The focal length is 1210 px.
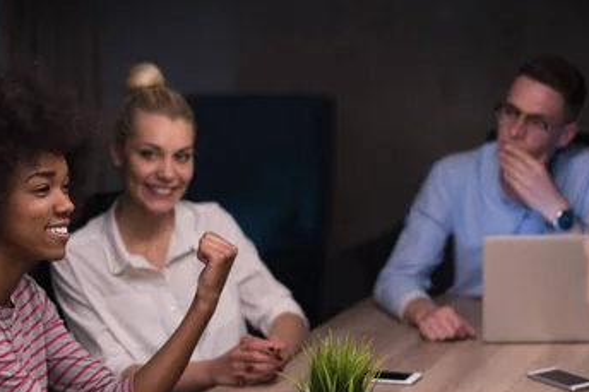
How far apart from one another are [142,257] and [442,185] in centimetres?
97

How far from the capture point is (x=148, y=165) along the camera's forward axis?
9.06 feet

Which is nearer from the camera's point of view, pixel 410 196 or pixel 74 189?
pixel 74 189

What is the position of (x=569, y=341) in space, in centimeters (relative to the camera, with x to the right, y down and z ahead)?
(60, 32, 264)

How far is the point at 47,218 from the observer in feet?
6.76

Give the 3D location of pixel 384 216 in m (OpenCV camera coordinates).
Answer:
(0.32, 0.07, 4.28)

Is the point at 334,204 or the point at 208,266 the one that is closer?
the point at 208,266

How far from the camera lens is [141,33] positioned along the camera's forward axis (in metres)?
4.33

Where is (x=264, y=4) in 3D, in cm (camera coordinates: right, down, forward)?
(-11, -68, 426)

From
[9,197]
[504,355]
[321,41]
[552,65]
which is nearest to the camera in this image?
[9,197]

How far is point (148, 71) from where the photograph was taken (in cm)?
292

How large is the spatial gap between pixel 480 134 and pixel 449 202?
0.86 m

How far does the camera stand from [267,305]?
2.91 meters

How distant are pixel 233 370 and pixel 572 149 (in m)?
1.43

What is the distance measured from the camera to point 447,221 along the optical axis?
3.35 meters

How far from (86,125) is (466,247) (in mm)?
1357

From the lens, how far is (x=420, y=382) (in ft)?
7.66

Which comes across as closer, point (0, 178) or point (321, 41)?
point (0, 178)

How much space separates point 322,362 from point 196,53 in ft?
9.08

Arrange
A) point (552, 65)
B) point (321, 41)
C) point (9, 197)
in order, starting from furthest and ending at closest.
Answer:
point (321, 41), point (552, 65), point (9, 197)

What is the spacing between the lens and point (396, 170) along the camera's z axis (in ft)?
13.9

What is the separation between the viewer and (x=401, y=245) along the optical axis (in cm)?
329

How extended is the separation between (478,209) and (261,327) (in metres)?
0.76
